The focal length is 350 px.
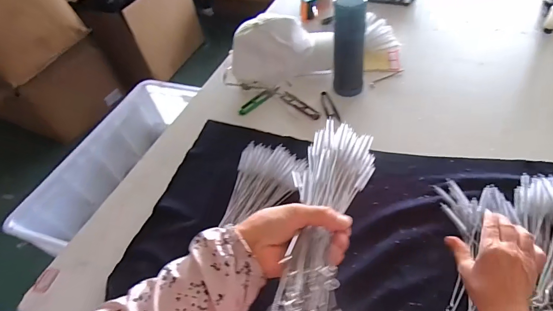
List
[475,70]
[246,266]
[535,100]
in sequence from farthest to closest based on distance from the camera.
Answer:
[475,70], [535,100], [246,266]

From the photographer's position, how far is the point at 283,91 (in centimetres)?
77.6

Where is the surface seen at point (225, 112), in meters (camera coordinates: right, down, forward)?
(-0.106, -0.091, 0.756)

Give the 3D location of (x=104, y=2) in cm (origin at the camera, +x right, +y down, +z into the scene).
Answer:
(-69.5, -62.8, 153.1)

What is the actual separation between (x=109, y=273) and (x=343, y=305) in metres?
0.35

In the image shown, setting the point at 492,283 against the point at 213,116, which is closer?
the point at 492,283

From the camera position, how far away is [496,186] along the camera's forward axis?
525 millimetres

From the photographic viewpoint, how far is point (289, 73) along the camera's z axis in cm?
78.4

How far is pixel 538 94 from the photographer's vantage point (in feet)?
2.25

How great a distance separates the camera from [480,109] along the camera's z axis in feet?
2.24

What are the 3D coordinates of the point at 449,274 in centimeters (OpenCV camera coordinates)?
(24.4, 16.7, 45.8)

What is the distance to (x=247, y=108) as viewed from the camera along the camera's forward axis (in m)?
0.75

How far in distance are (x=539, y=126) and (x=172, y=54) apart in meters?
1.72

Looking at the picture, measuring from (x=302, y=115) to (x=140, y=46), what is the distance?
1.26 metres

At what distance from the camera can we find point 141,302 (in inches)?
11.66

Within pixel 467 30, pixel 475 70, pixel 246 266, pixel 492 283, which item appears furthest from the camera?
pixel 467 30

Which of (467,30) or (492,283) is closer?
(492,283)

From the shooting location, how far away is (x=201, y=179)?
0.65 meters

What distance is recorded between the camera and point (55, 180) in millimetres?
968

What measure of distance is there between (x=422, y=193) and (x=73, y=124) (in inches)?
61.29

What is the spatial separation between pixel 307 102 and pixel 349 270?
1.266 ft

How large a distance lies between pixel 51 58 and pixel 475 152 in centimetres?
155.1

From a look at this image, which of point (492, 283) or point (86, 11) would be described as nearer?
point (492, 283)
